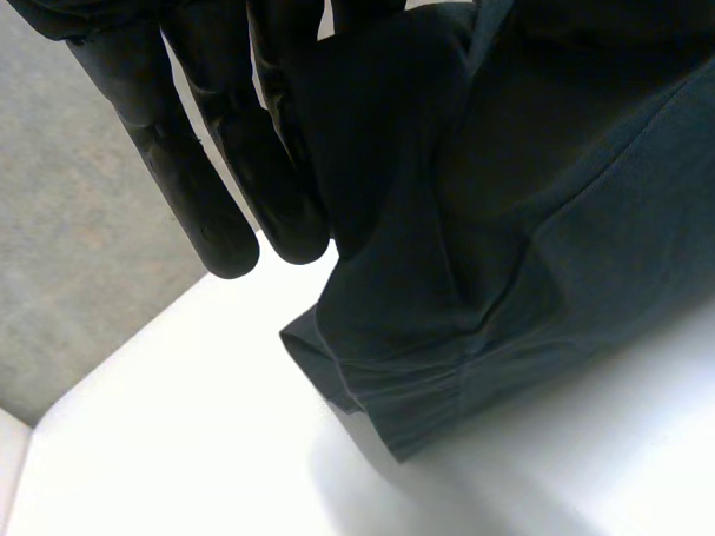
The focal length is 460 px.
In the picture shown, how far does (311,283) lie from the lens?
524mm

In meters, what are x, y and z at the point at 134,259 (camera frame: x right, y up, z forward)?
(-0.337, 0.012, 0.693)

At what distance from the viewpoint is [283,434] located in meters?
0.355

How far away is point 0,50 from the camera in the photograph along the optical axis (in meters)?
0.563

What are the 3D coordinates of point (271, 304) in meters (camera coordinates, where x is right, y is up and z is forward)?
(-0.100, -0.042, 0.536)

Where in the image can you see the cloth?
(538, 218)

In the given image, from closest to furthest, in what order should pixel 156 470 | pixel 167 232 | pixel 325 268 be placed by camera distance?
pixel 156 470
pixel 325 268
pixel 167 232

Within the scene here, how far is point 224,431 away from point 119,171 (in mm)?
442

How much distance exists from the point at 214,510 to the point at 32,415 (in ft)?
1.691

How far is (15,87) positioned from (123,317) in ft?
1.114

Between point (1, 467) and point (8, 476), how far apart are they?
1.6 cm

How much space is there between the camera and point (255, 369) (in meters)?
0.449

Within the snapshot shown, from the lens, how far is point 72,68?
0.601m

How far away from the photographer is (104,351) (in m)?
0.703

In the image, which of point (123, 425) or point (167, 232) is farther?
point (167, 232)

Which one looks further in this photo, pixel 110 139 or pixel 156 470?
pixel 110 139

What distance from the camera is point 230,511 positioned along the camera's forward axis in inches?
12.70

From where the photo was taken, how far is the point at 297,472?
0.317 m
